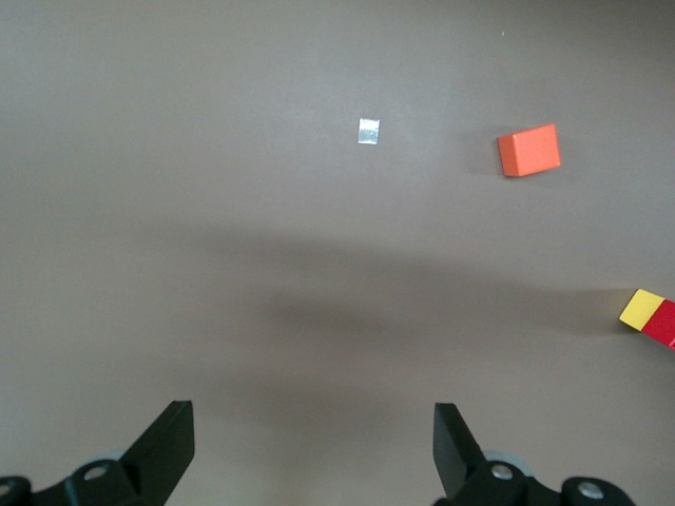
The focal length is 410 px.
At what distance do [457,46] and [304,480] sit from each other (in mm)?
637

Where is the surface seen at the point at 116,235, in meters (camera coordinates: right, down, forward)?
(-0.300, -0.029, 0.543)

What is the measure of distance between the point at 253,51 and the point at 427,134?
9.32 inches

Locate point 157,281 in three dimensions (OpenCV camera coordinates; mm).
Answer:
(-250, 33, 555)

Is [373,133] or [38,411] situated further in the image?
[38,411]

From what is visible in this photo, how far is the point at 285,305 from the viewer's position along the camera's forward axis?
1.836 ft

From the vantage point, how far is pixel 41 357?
0.581 m

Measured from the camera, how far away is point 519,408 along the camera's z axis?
58.5cm

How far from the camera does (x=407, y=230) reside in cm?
53.7

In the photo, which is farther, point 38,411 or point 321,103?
point 38,411

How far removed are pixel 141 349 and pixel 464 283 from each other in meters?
0.459

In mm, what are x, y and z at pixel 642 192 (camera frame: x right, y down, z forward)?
(389, -84, 522)

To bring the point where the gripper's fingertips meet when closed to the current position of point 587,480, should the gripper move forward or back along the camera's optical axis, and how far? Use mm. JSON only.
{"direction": "back", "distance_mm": 64}

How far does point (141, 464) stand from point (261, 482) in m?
0.584

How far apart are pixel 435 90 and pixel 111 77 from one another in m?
0.402

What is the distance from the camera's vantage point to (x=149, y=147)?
520mm

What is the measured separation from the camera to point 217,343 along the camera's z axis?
57.2cm

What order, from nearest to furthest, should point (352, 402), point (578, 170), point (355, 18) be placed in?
point (355, 18)
point (578, 170)
point (352, 402)

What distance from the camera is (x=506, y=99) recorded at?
0.502 meters

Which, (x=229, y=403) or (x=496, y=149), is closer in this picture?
(x=496, y=149)

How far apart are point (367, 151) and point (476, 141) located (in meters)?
0.137

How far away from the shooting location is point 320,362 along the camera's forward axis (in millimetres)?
576

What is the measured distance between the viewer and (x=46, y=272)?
55.5cm

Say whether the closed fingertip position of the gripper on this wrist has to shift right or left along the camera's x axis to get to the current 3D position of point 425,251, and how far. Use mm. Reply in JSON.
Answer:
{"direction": "right", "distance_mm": 122}

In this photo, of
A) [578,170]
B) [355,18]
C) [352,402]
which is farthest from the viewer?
[352,402]

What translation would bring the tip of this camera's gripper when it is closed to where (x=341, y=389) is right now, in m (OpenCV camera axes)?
(0.011, 0.126, 0.419)

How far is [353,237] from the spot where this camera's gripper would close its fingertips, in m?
0.386
